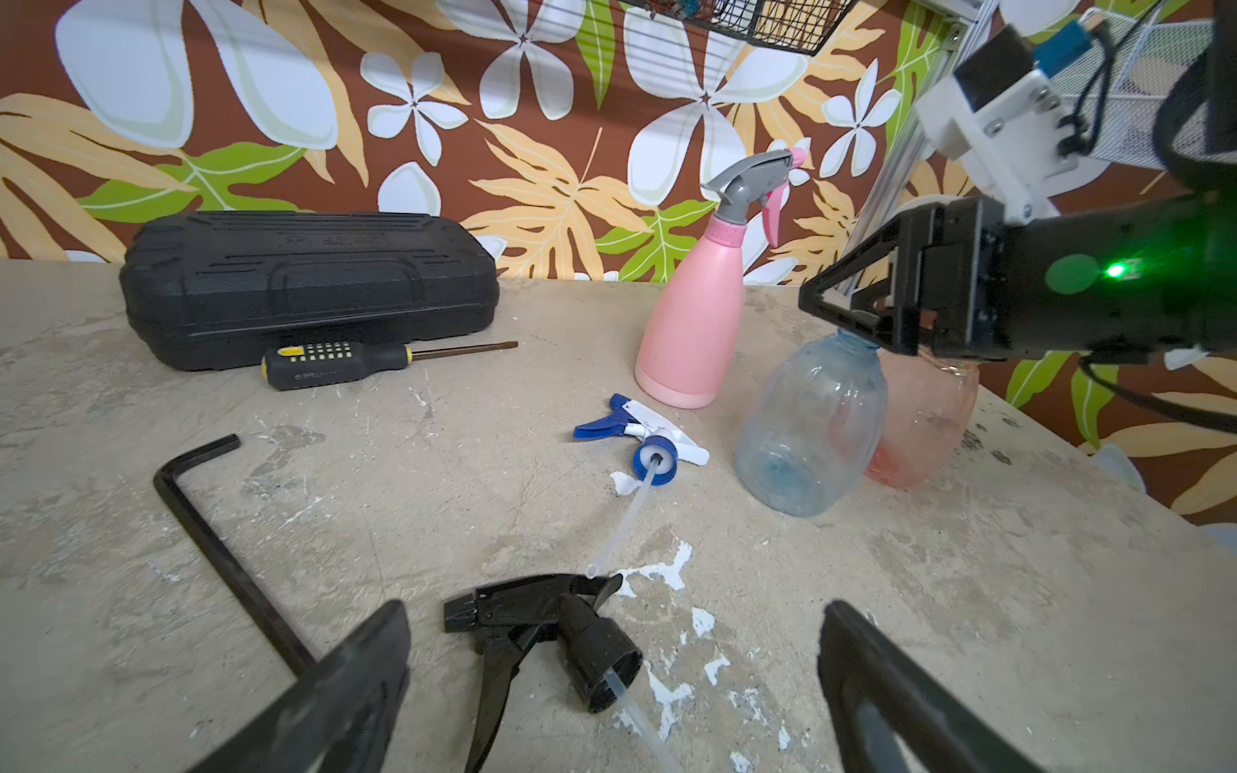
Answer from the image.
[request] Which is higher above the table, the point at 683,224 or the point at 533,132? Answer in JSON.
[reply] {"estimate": "point at 533,132"}
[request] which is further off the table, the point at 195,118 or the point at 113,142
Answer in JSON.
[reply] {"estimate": "point at 195,118"}
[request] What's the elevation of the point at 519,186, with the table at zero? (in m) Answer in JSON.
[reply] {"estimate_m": 0.091}
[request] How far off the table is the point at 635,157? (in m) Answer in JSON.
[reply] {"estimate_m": 0.140}
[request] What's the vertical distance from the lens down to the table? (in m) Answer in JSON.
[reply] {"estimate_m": 0.227}
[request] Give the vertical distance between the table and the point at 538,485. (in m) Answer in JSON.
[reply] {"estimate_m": 0.000}
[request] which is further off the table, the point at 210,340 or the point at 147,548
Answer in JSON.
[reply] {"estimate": "point at 210,340"}
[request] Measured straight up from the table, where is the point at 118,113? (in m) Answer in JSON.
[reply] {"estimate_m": 0.109}
